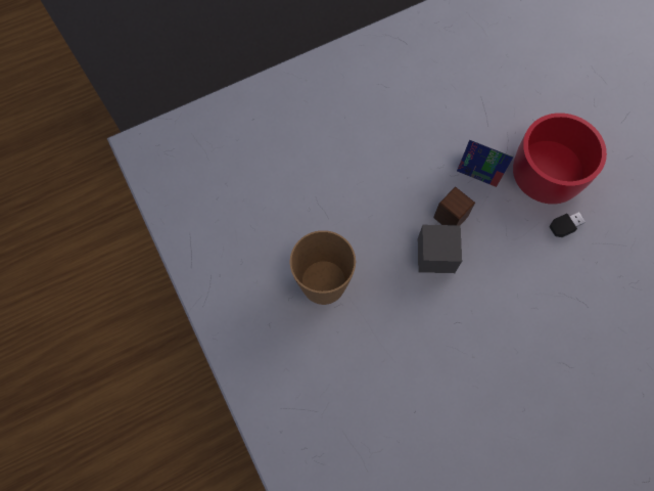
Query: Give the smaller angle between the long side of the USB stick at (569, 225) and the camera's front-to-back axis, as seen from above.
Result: About 67°
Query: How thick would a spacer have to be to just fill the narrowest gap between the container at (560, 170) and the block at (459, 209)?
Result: About 0.06 m
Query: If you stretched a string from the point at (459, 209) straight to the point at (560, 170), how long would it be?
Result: About 0.13 m
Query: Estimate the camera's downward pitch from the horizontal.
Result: About 70°
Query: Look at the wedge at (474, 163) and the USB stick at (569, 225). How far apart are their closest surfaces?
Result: About 0.06 m
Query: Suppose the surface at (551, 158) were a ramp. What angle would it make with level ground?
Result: About 0°
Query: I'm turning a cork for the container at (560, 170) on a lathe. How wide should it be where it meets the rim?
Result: About 0.07 m
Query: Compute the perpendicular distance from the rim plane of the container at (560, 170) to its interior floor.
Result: About 0.04 m
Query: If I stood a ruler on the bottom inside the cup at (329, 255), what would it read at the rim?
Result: About 0.06 m
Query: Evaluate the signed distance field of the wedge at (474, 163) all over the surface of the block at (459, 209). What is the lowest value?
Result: About 0.04 m
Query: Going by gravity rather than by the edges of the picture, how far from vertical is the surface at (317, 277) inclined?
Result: About 90°
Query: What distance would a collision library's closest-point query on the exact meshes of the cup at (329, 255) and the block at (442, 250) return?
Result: About 0.07 m
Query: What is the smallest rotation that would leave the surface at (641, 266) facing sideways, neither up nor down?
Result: About 90°
